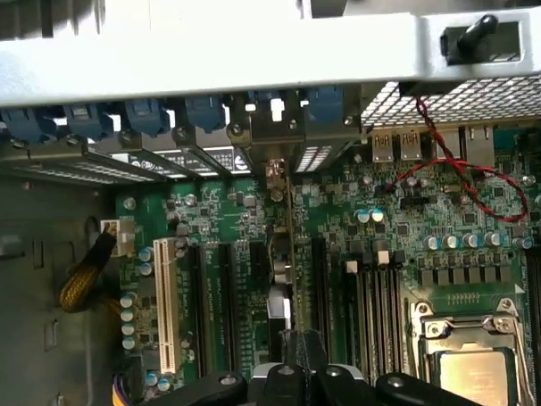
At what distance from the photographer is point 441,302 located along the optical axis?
23.3cm

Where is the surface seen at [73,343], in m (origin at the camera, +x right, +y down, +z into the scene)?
(-0.111, 0.079, 0.196)

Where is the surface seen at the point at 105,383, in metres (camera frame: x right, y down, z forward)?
(-0.107, 0.117, 0.225)

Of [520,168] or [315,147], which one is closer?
[315,147]

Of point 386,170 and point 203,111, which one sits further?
point 386,170

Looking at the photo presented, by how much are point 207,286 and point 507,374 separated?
0.674 ft

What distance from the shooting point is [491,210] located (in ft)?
0.765

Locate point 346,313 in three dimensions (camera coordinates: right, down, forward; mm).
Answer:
(51, 74, 233)

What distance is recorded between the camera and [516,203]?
0.233 m

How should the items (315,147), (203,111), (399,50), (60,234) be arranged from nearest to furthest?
(399,50) → (203,111) → (315,147) → (60,234)

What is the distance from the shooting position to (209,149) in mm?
149

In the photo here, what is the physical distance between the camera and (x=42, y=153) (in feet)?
0.428

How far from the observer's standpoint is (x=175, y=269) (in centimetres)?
23.5

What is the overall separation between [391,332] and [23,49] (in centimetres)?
23.6

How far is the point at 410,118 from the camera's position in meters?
0.192

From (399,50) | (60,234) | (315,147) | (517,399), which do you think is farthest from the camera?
(517,399)

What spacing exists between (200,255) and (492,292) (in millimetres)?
197

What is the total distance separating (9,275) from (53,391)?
0.068 m

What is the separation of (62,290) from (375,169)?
0.202 meters

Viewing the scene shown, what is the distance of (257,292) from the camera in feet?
0.776

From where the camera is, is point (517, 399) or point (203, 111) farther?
point (517, 399)

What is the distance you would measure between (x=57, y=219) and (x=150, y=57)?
14.1cm

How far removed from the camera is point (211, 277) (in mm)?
237
